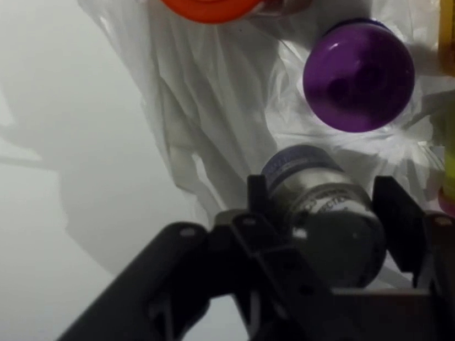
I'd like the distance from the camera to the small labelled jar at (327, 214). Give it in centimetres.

13.6

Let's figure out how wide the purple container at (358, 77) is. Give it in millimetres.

45

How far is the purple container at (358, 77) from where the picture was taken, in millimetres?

167

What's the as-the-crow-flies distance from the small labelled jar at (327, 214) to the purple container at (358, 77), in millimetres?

63

